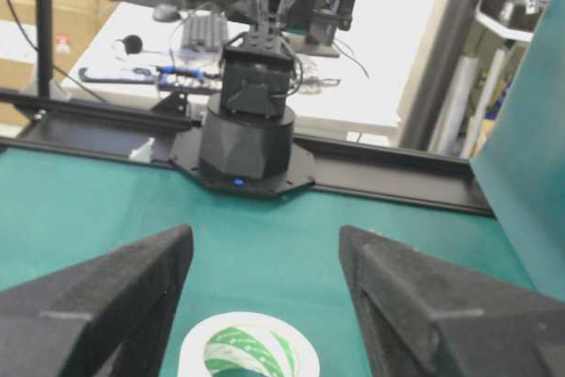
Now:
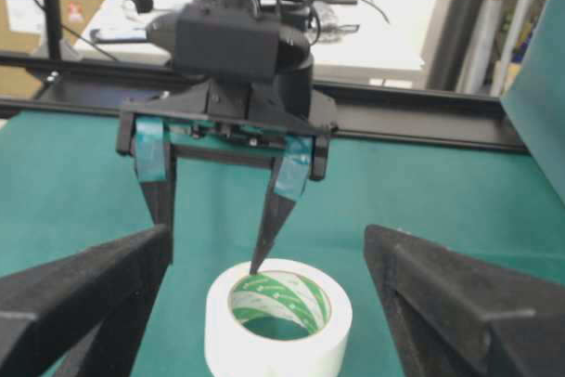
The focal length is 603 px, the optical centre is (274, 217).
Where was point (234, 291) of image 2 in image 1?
[207, 342]
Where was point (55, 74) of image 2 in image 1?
[43, 112]
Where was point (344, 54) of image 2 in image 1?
[324, 107]
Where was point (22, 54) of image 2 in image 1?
[11, 90]
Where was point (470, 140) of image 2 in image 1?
[440, 201]
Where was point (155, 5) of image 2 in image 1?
[143, 46]
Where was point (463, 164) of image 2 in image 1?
[432, 224]
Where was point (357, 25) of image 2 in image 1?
[338, 80]
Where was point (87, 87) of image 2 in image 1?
[74, 128]
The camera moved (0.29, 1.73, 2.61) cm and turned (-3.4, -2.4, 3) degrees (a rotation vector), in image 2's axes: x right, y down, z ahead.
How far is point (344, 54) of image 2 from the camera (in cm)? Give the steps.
Same point in image 1: (324, 107)
Lens distortion: small
With the camera's turn undone = (324, 107) rotated by (3.4, 2.4, -3) degrees = (343, 66)
Shift in y = 66 − 54 = 12 px
Pixels from centre = 66 − 217 = -151 px
Depth = (focal length × move down − pixels from centre × move ahead) ÷ shift = (603 × 1.73 − (-151) × 2.61) ÷ 12 = (1043.19 − (-394.11)) ÷ 12 = 1437.3 ÷ 12 = 119.8 cm
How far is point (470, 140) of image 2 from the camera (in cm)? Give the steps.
Same point in image 1: (440, 201)
Lens distortion: small
With the camera's turn undone = (440, 201) rotated by (3.4, 2.4, -3) degrees = (466, 155)
Shift in y = 155 − 140 = 15 px
Pixels from centre = 155 − 217 = -62 px
Depth = (focal length × move down − pixels from centre × move ahead) ÷ shift = (603 × 1.73 − (-62) × 2.61) ÷ 15 = (1043.19 − (-161.82)) ÷ 15 = 1205.01 ÷ 15 = 80.3 cm
